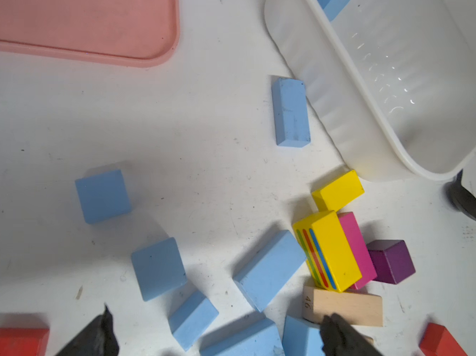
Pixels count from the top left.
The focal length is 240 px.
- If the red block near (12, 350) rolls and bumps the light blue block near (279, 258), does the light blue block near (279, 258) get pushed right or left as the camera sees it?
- right
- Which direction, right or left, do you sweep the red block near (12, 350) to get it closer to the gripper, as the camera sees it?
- right
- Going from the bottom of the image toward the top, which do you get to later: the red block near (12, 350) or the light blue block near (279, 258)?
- the light blue block
